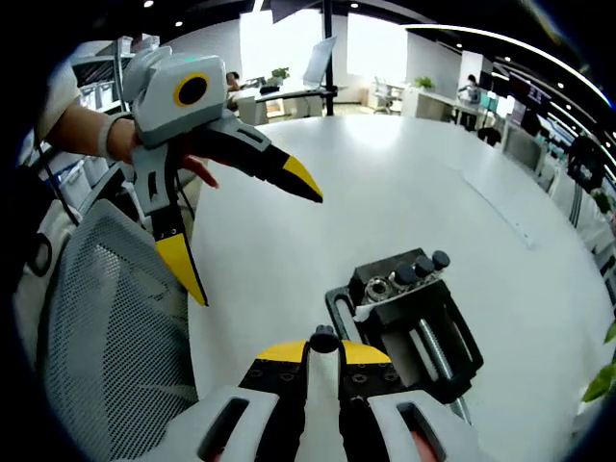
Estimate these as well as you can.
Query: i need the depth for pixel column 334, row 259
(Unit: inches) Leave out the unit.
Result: 9.7
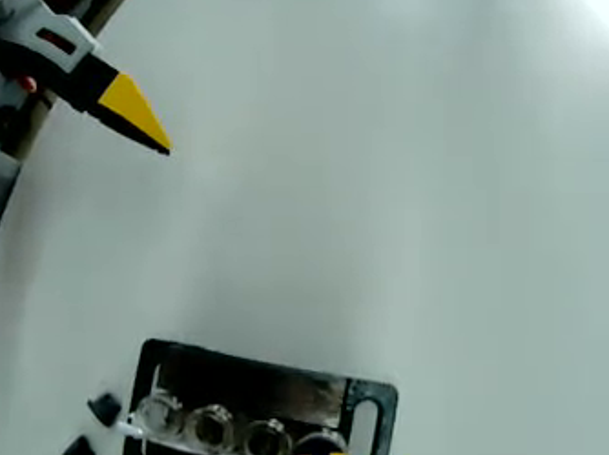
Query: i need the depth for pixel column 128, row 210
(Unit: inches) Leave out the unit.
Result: 9.2
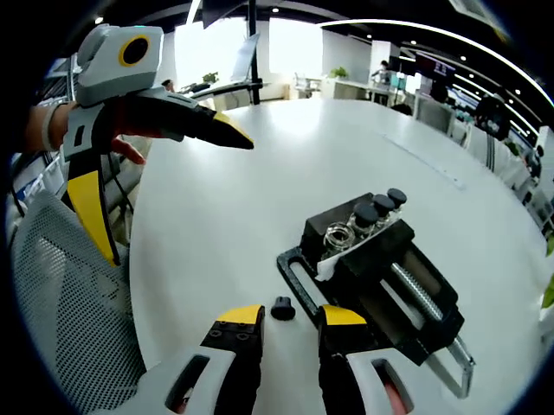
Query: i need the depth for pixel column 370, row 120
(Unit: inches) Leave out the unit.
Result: 20.6
